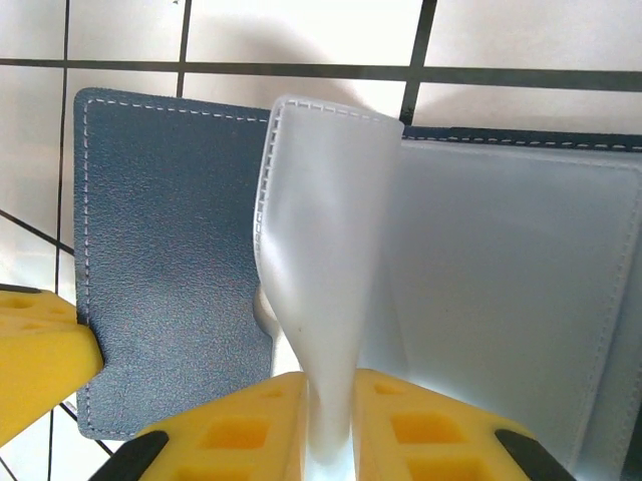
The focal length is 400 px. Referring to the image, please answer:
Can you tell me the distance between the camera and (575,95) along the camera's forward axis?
0.086 metres

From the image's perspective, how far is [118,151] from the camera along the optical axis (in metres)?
0.103

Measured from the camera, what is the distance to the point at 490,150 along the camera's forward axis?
0.314ft

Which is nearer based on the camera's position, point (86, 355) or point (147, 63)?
point (86, 355)

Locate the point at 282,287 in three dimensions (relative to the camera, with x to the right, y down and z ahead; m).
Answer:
(-0.008, 0.009, 0.083)

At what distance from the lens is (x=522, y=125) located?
9.2cm

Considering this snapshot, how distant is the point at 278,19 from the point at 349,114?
75 millimetres

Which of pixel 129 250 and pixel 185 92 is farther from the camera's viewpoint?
pixel 185 92

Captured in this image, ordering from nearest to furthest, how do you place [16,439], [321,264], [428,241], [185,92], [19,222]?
[321,264]
[428,241]
[185,92]
[19,222]
[16,439]

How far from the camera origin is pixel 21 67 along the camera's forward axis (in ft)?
0.788

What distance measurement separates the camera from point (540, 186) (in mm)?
91

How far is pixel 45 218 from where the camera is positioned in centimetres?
23.7

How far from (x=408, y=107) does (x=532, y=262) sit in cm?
5.1

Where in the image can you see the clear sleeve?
[321,200]

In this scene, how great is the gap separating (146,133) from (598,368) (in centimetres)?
12.1

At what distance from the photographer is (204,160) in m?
0.102

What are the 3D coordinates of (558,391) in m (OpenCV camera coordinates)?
(0.055, 0.034, 0.092)
